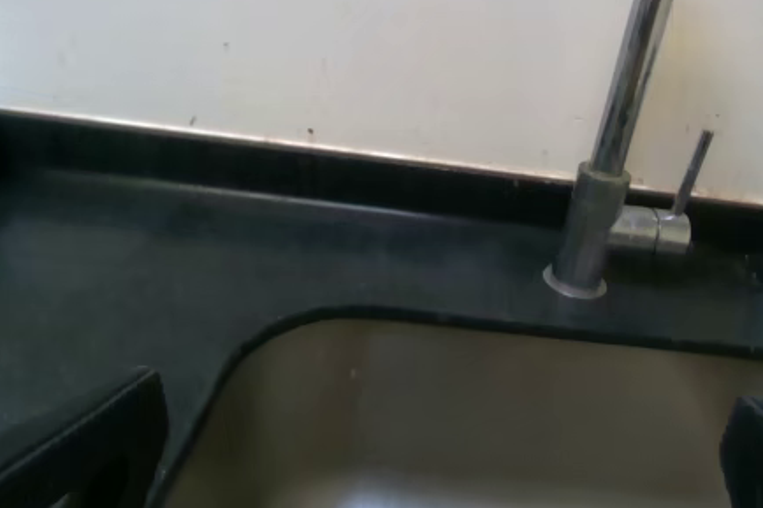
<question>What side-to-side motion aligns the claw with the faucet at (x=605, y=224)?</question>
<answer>4.3 in right</answer>
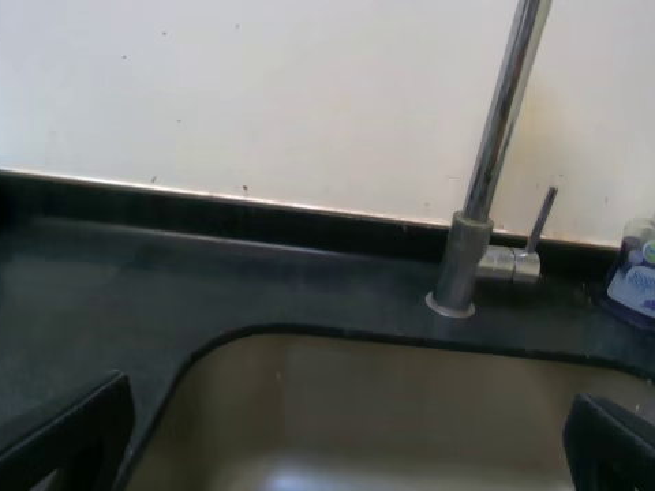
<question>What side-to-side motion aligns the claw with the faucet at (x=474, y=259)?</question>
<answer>4.3 in right</answer>
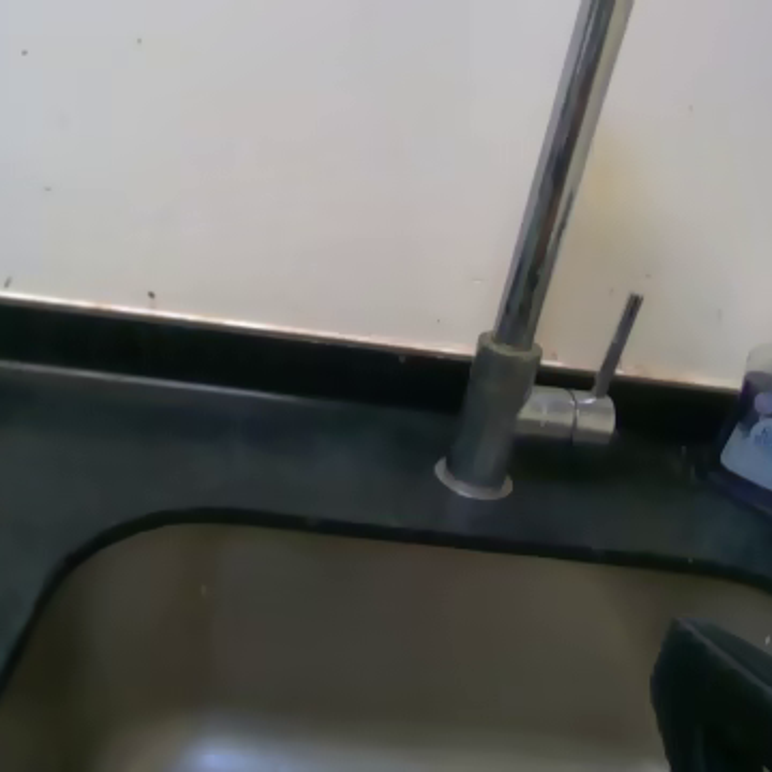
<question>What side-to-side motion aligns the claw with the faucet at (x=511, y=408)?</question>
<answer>4.3 in right</answer>
